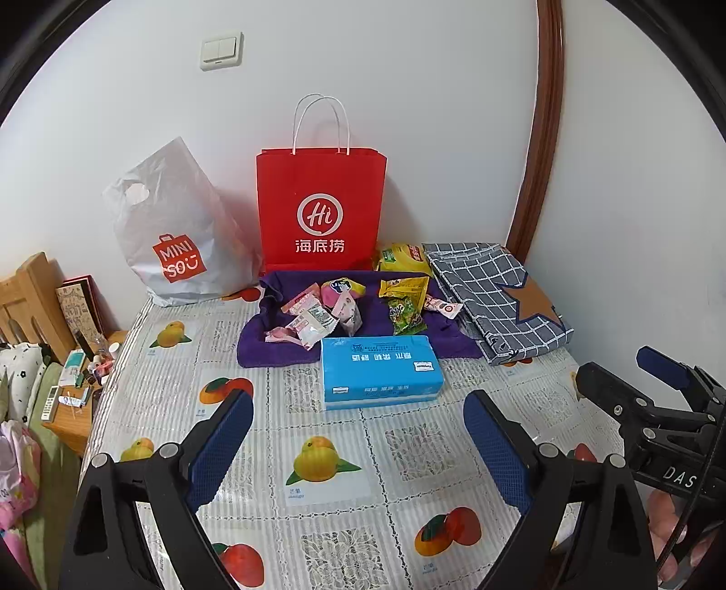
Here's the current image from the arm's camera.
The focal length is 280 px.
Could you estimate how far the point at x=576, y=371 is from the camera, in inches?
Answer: 17.1 in.
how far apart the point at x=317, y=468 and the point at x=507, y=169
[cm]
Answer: 80.2 cm.
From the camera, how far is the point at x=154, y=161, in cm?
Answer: 28.1 cm.
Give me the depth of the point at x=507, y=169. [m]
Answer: 0.610 m.
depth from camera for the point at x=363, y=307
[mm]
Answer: 530 mm.
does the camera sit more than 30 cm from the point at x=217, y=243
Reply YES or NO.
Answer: YES.
